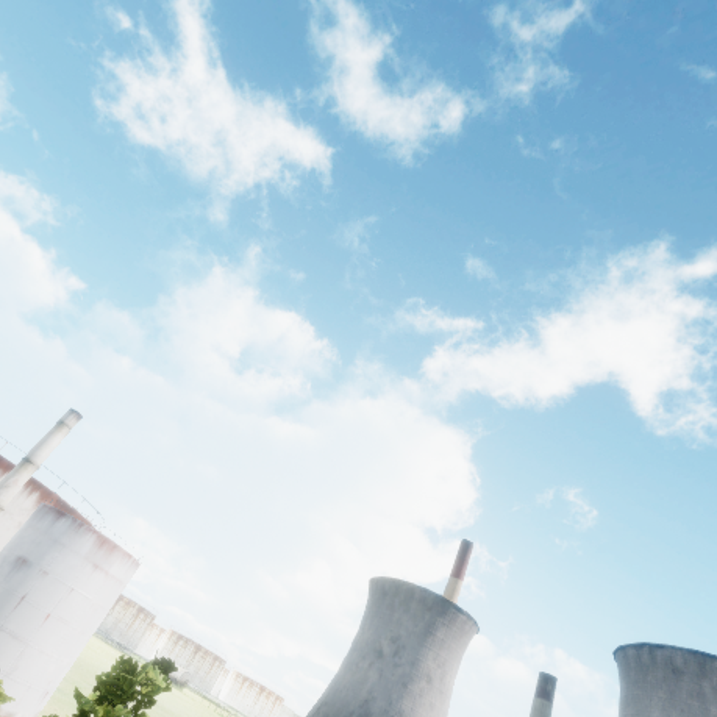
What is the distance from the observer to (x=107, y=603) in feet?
160

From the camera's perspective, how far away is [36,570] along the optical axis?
44655mm

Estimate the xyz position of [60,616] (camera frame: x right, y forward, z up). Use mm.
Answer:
(-29469, 44156, -25550)

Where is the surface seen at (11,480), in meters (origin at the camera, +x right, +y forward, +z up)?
(-32.94, 43.42, -11.77)

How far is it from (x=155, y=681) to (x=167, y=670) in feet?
3.25

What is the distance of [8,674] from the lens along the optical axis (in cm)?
4015

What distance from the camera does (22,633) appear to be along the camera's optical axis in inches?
1645

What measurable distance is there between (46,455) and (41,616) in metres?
15.4

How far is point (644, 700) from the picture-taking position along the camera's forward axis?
71776mm

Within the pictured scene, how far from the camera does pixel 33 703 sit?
4185 cm

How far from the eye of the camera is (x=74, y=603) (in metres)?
45.3

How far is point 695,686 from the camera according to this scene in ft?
226

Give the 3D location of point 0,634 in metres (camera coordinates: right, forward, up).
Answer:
(-33.27, 40.97, -25.80)

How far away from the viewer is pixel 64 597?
44.8 meters
